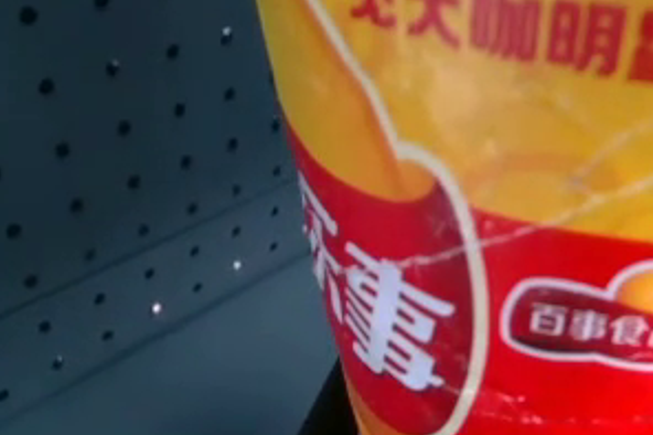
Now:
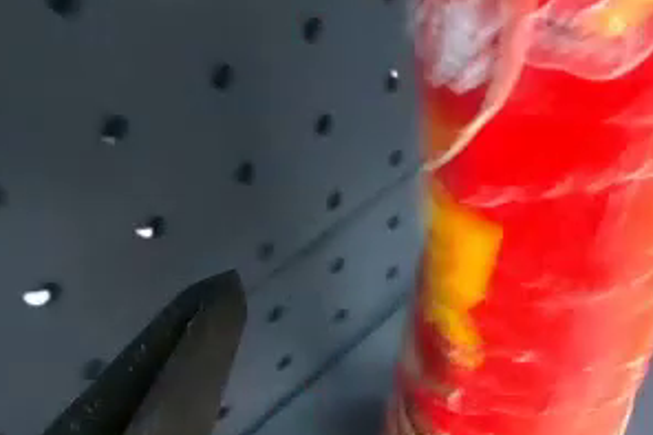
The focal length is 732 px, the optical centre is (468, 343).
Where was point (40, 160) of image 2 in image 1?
[140, 120]
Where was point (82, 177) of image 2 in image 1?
[154, 132]
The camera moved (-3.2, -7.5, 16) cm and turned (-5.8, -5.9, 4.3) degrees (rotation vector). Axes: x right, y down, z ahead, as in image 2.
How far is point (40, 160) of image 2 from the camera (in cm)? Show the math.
Same point in image 1: (140, 120)
Lens distortion: small
Without the rotation = (140, 120) rotated by (5.8, 5.9, -4.3) degrees = (199, 70)
Disparity in x = 199 - 40 = 159 px
Pixels from centre = 199 - 468 = -269 px
Depth = (focal length * move right - pixels from centre * move ahead) / disparity = (732 * (-3.2) - (-269) * 16) / 159 = (-2342.4 - (-4304)) / 159 = 1961.6 / 159 = 12.3 cm
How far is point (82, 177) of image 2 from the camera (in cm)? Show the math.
Same point in image 1: (154, 132)
Lens distortion: small
Without the rotation = (154, 132) rotated by (5.8, 5.9, -4.3) degrees = (214, 81)
Disparity in x = 214 - 82 = 132 px
Pixels from centre = 214 - 468 = -254 px
Depth = (focal length * move right - pixels from centre * move ahead) / disparity = (732 * (-3.2) - (-254) * 16) / 132 = (-2342.4 - (-4064)) / 132 = 1721.6 / 132 = 13.0 cm
